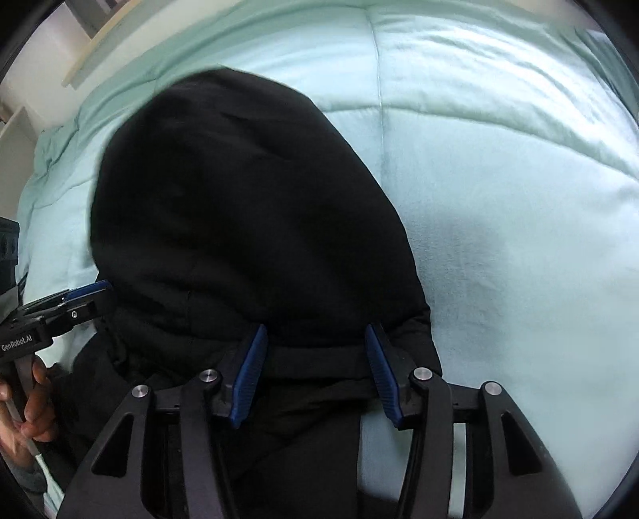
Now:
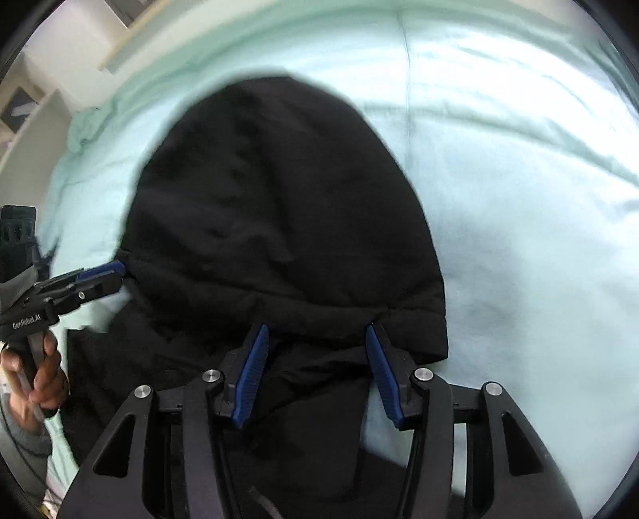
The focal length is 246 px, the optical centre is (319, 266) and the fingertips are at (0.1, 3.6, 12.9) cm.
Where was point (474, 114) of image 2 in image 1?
[455, 107]
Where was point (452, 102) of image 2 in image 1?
[430, 96]
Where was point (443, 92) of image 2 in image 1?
[419, 85]
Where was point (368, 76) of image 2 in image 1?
[332, 71]
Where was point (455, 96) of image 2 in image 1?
[433, 89]
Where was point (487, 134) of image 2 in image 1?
[470, 127]
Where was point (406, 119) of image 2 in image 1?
[379, 117]
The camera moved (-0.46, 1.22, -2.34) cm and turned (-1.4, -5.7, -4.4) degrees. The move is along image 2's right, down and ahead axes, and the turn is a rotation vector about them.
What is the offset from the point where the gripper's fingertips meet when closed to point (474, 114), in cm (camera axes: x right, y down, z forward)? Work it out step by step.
Same point in image 1: (455, 107)
Lens distortion: too large to triangulate
Depth ≈ 14.2 cm
Right of the camera ≈ 12.7 cm
Down from the camera ≈ -12.4 cm
From the fingertips = (right, down, depth) - fingertips = (12.7, -12.4, 14.2) - (0.1, 3.6, 12.9) = (12.6, -16.0, 1.3) cm
Between the fingers? no
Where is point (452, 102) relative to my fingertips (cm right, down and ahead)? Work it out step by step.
Same point in image 1: (430, 96)
Lens distortion: too large to triangulate
Depth ≈ 15.1 cm
Right of the camera ≈ 11.3 cm
Down from the camera ≈ -13.9 cm
From the fingertips = (right, down, depth) - fingertips = (11.3, -13.9, 15.1) - (0.1, 3.6, 12.9) = (11.2, -17.5, 2.2) cm
Between the fingers? no
